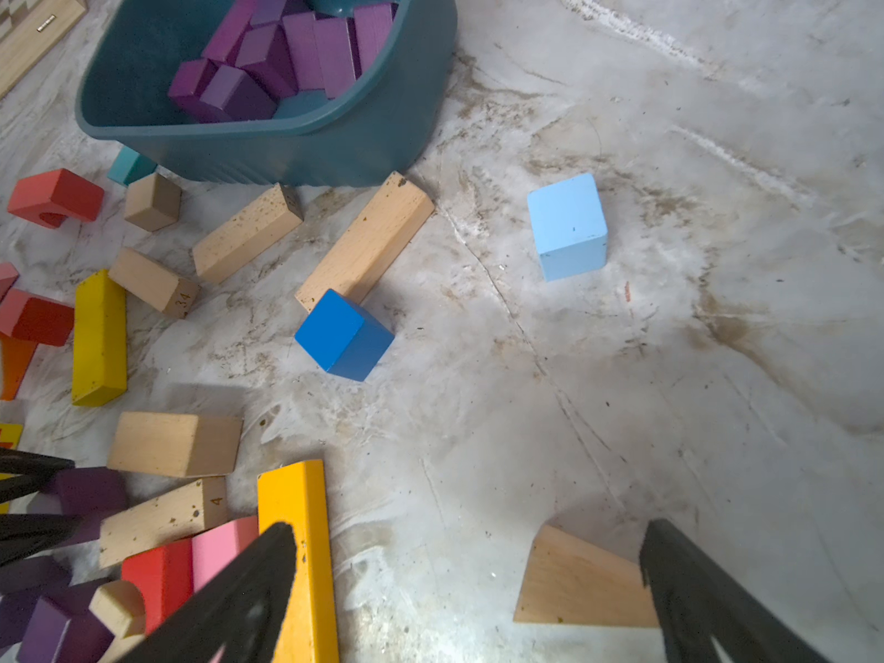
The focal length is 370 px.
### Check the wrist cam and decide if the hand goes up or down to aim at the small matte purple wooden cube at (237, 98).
up

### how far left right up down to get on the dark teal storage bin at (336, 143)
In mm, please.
71 left, then 82 up

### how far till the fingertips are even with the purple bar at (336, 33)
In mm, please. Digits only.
239

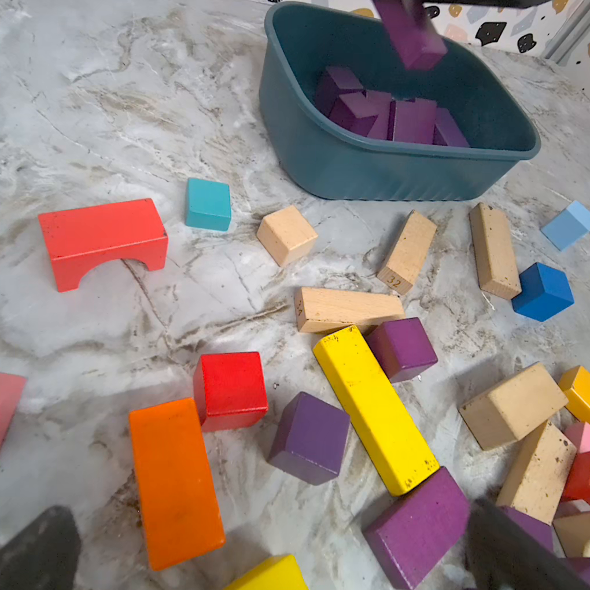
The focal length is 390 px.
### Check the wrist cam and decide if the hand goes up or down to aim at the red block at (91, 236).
up

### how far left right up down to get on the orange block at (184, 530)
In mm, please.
34 left, then 53 down

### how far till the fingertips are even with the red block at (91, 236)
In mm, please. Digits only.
125

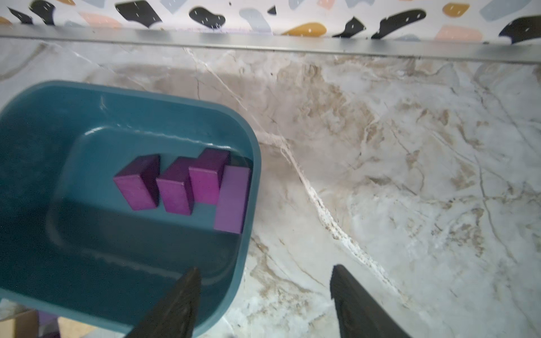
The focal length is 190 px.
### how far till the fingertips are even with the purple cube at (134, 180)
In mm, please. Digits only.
96

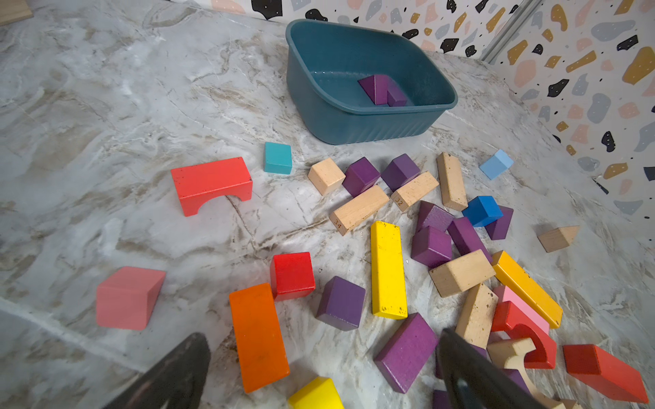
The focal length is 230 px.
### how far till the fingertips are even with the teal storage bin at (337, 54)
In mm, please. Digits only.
355

